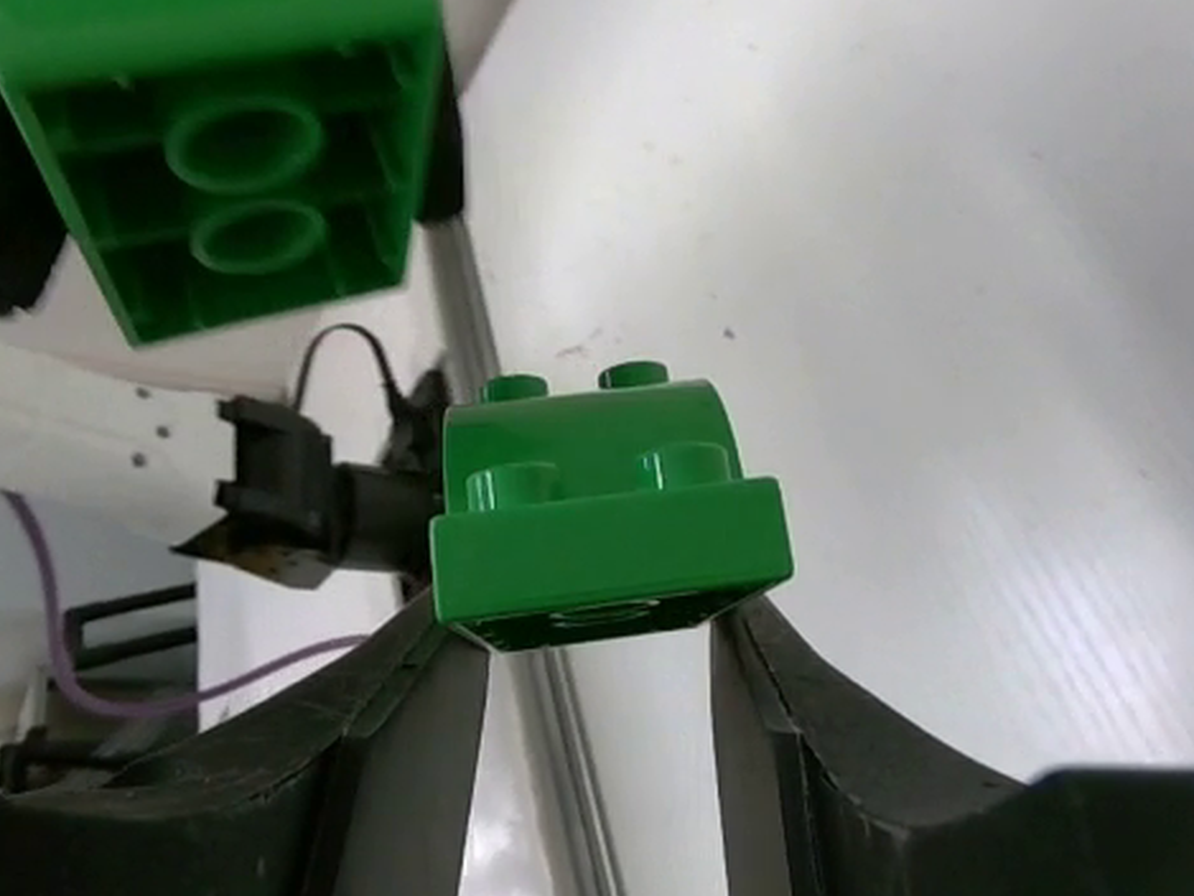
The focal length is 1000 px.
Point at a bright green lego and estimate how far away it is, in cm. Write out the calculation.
Location: (222, 105)
Edges: (35, 160), (430, 118)
Size in pixels = √((430 - 35)² + (160 - 118)²) = 397 px
Physical size ≈ 3.1 cm
Depth = focal length · physical size / size in pixels = 1000 · 3.1 / 397 = 7.8 cm
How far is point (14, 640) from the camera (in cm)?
257.0
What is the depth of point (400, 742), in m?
0.092
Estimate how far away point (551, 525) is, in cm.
8.9
